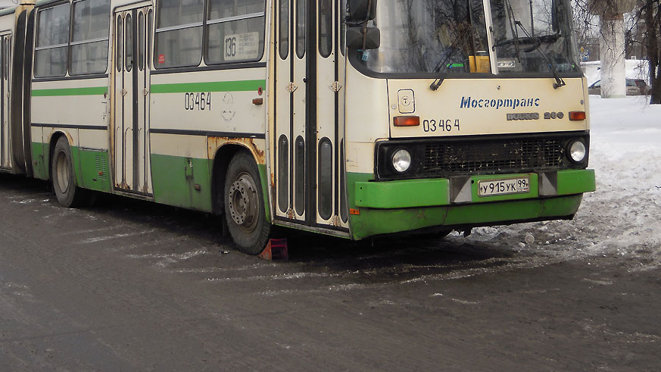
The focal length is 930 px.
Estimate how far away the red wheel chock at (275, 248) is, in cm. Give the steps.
Endpoints: (257, 256), (288, 256)
True size ≈ 29.1 cm
Size in pixels = 288 - 257 = 31 px
Depth = focal length × true size / size in pixels = 930 × 29.1 / 31 = 873.0 cm
